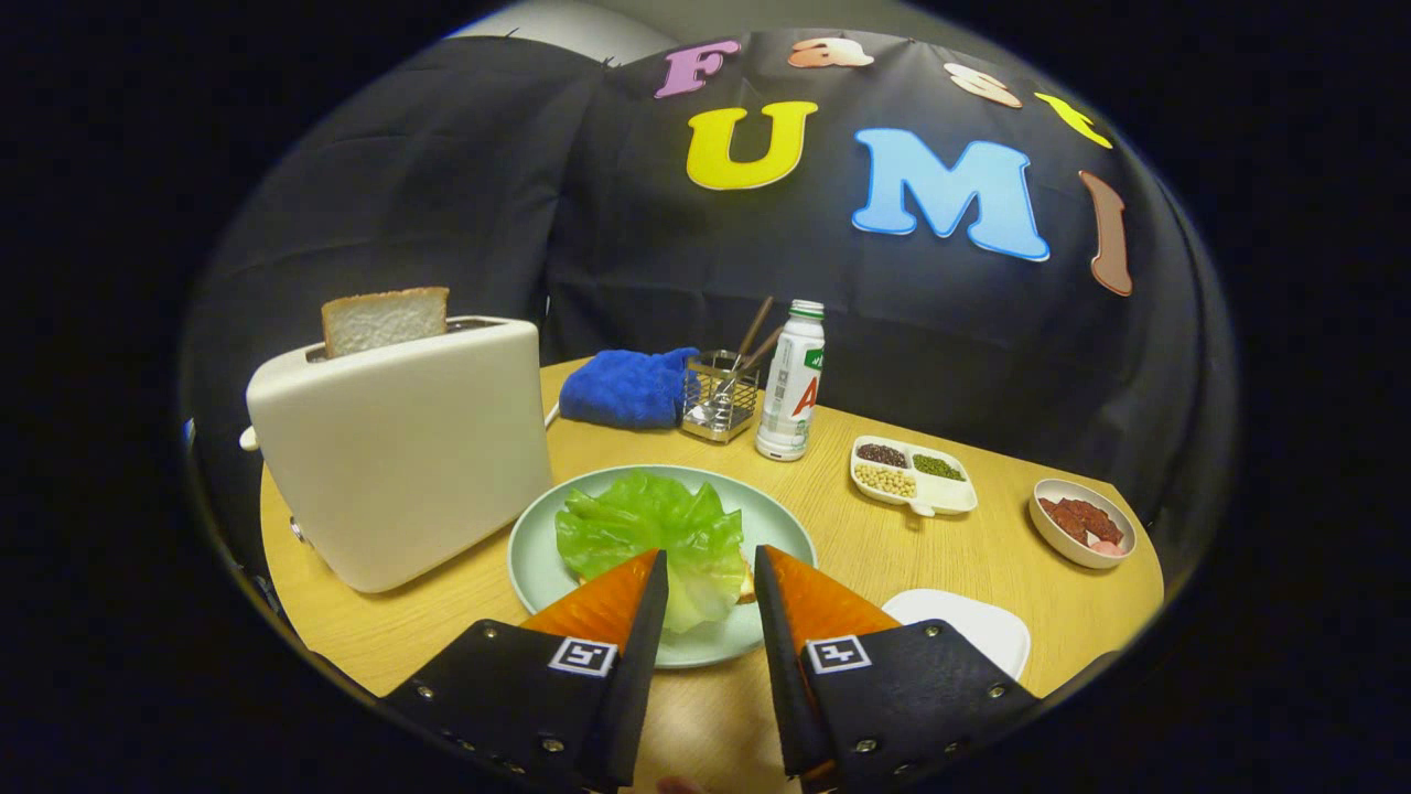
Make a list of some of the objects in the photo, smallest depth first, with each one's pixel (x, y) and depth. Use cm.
- light green plate: [539, 577]; 18.2 cm
- divided white tray: [935, 494]; 33.1 cm
- white bottle: [790, 393]; 39.4 cm
- blue cloth: [618, 388]; 44.6 cm
- metal wire basket: [717, 409]; 45.4 cm

